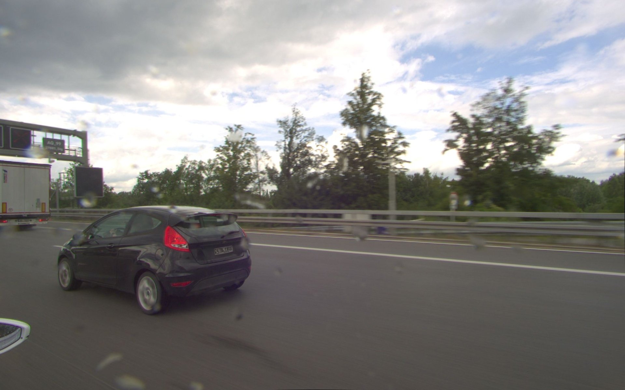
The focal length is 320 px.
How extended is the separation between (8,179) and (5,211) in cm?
173

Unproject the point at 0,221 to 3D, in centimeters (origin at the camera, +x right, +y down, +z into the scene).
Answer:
(-1754, 113, 1797)

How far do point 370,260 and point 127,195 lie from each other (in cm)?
5504

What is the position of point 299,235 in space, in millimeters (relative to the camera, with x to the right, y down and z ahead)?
(-651, 1614, 15410)

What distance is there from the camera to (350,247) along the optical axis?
1098 cm

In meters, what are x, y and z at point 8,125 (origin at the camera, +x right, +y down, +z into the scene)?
(-26.93, -6.42, 28.25)

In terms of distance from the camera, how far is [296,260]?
859 cm

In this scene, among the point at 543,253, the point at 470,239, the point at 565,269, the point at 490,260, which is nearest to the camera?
the point at 565,269

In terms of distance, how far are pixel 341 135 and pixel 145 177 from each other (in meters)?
36.9

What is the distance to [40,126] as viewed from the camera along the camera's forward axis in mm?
30000

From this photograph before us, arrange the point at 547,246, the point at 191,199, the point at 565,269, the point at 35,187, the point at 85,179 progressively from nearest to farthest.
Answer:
the point at 565,269 → the point at 547,246 → the point at 35,187 → the point at 85,179 → the point at 191,199

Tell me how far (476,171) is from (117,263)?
26709 mm

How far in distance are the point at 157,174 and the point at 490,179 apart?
49.2 m

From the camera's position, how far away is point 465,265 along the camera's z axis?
25.8ft

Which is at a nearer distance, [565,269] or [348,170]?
[565,269]

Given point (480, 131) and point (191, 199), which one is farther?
point (191, 199)

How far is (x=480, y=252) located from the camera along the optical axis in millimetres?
9888

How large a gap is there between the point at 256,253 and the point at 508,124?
2992cm

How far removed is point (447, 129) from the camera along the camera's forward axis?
27.5 metres

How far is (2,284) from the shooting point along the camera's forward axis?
20.1ft

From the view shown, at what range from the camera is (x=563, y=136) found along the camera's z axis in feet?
87.5

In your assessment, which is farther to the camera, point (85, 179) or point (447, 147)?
point (85, 179)

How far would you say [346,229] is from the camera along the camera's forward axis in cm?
1689
